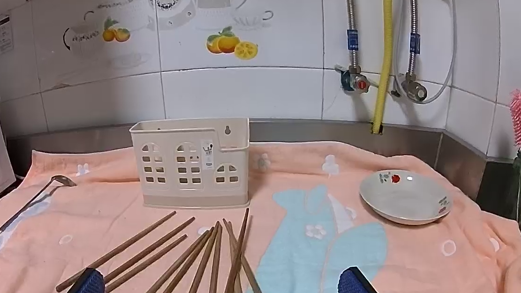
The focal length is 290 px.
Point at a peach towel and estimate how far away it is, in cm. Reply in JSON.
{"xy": [431, 281], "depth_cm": 29.2}
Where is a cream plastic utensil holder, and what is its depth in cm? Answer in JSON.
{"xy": [192, 162], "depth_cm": 46.6}
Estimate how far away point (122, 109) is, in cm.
60.3
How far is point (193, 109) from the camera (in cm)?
58.9
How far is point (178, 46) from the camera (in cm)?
52.8
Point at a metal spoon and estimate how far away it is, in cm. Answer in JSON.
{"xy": [64, 181], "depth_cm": 57.2}
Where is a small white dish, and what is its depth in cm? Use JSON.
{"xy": [404, 197], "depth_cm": 47.1}
